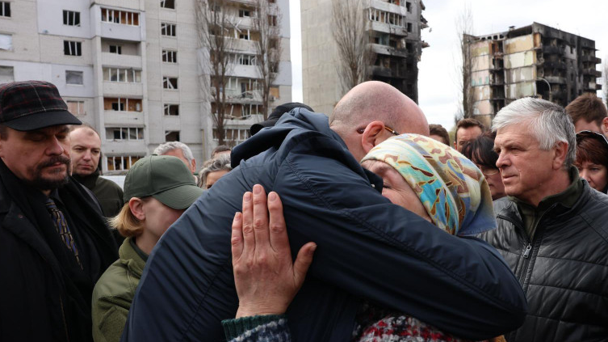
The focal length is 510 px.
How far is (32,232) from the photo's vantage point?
2646 millimetres

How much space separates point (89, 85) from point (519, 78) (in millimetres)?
58894

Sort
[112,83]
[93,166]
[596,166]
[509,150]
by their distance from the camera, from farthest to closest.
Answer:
[112,83], [93,166], [596,166], [509,150]

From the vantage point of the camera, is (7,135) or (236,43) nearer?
(7,135)

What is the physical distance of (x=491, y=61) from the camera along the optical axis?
7608 centimetres

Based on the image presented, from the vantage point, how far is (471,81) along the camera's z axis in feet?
140

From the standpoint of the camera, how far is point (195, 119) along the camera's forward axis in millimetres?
44238

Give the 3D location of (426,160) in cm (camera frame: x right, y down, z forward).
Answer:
(34, -3, 139)

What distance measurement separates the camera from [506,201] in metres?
2.98

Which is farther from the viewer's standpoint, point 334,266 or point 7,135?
point 7,135

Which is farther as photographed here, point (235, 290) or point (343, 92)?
point (343, 92)

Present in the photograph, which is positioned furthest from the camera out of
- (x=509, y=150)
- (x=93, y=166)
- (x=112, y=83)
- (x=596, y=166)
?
(x=112, y=83)

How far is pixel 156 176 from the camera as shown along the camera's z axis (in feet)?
9.58

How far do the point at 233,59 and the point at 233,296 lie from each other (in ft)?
144

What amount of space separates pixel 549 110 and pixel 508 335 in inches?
49.0

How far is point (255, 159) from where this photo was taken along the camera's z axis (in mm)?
1470

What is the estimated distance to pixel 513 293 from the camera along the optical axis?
4.06 ft

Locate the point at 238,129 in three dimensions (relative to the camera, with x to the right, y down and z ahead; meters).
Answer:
(-5.69, -3.59, 45.01)

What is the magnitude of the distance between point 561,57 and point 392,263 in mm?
85606

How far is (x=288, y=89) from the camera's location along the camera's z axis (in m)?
48.2

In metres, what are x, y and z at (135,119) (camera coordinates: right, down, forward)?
(-13.36, -4.08, 41.36)

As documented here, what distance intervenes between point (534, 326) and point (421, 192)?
1468mm

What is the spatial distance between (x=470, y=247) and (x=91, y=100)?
43.3 meters
